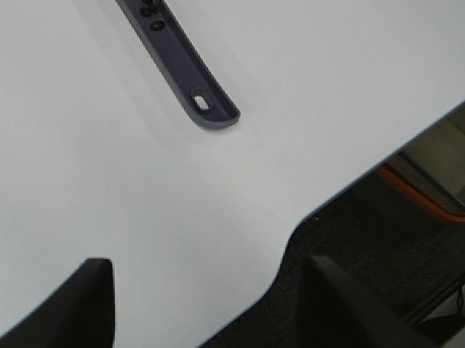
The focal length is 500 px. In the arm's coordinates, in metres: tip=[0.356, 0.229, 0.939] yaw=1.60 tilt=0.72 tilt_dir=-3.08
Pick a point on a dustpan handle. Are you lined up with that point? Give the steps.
Dustpan handle: at (201, 103)
Going straight down, the gripper lands at: (204, 327)
Gap right in the image ≈ -0.003 m
Gap up in the image ≈ 0.161 m
Image right, in the arm's axes = (cos(yaw), sin(yaw)) = (cos(1.60), sin(1.60)) = (-0.029, 1.000)
Image up, in the arm's axes = (-sin(yaw), cos(yaw)) = (-1.000, -0.029)
Move = gap right * image right + gap up * image up = -0.003 * (-0.029, 1.000) + 0.161 * (-1.000, -0.029) = (-0.161, -0.008) m
Target = tip + move = (0.356, 0.229) + (-0.161, -0.008) = (0.195, 0.221) m
Distance to move = sqrt((-0.161)^2 + (-0.008)^2) = 0.161 m
Lined up (within 0.02 m)? 0.161 >= 0.02, so no
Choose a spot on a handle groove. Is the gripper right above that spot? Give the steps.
Handle groove: at (150, 9)
Going straight down, the gripper lands at: (204, 327)
Gap right in the image ≈ -0.046 m
Gap up in the image ≈ 0.247 m
Image right, in the arm's axes = (cos(yaw), sin(yaw)) = (cos(1.60), sin(1.60)) = (-0.029, 1.000)
Image up, in the arm's axes = (-sin(yaw), cos(yaw)) = (-1.000, -0.029)
Move = gap right * image right + gap up * image up = -0.046 * (-0.029, 1.000) + 0.247 * (-1.000, -0.029) = (-0.246, -0.053) m
Target = tip + move = (0.356, 0.229) + (-0.246, -0.053) = (0.110, 0.176) m
Distance to move = sqrt((-0.246)^2 + (-0.053)^2) = 0.252 m
Lined up (within 0.02 m)? 0.252 >= 0.02, so no
